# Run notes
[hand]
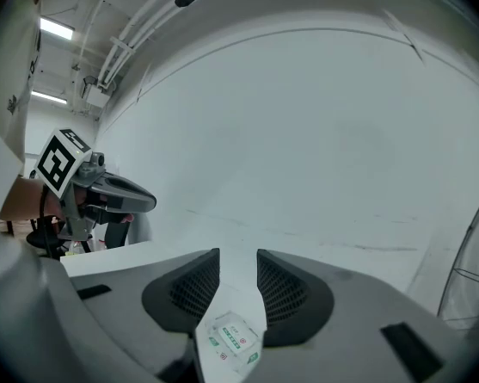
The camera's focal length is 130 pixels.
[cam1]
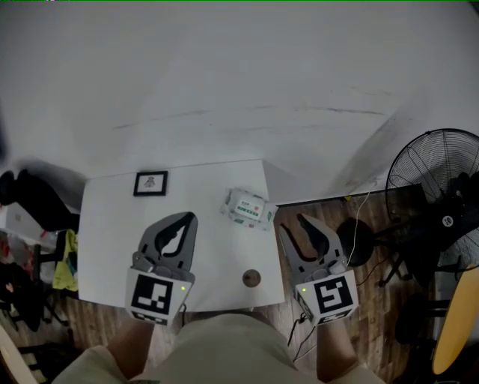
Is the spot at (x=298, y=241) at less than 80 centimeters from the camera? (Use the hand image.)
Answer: Yes
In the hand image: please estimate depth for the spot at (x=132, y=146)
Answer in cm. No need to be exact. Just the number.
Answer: 108
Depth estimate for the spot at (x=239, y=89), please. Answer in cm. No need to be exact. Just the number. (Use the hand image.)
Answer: 56
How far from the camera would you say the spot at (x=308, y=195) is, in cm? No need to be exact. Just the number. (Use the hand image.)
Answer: 43
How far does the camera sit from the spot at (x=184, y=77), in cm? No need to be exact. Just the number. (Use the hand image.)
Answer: 78
